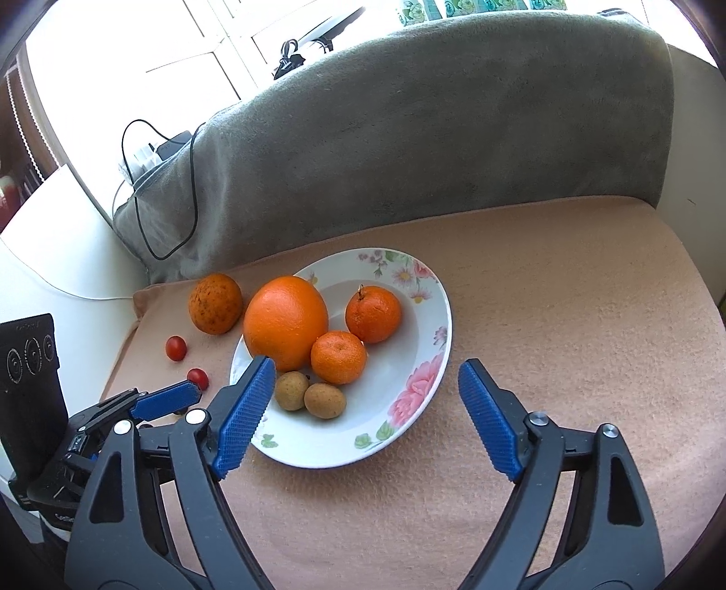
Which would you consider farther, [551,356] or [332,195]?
[332,195]

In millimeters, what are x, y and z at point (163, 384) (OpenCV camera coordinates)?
(-268, 129, 282)

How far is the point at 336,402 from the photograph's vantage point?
0.545 feet

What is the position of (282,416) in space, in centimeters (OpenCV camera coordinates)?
(-6.0, 9.3, 17.8)

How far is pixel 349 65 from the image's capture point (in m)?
0.160

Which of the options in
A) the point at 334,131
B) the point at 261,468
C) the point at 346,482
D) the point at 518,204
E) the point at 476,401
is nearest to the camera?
the point at 476,401

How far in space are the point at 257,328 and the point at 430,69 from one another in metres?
0.223

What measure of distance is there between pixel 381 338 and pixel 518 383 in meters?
0.095

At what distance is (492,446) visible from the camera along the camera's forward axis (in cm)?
7.3

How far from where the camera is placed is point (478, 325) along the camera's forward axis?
181mm

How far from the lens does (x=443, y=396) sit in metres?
0.159

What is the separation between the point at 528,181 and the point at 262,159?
0.241 metres

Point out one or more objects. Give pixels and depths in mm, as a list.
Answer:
- floral plate (412,395): 143 mm
- grey blanket (431,127): 189 mm

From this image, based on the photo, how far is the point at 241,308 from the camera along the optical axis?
29.7 cm

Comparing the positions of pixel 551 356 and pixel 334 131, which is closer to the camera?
pixel 551 356

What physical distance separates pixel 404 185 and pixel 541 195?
0.131 meters

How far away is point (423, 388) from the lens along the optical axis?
141mm

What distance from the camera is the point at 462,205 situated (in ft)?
0.798
